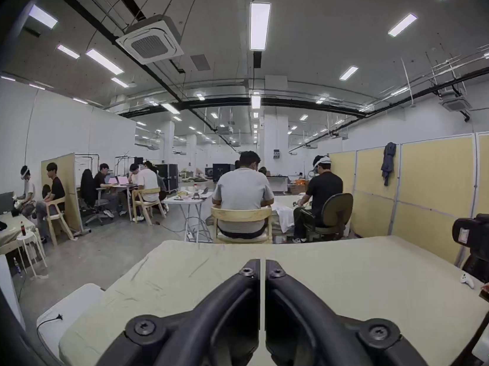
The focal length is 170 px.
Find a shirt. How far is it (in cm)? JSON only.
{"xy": [325, 185], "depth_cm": 175.4}
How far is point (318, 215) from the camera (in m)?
1.753
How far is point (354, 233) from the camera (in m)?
2.403
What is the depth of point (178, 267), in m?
0.806
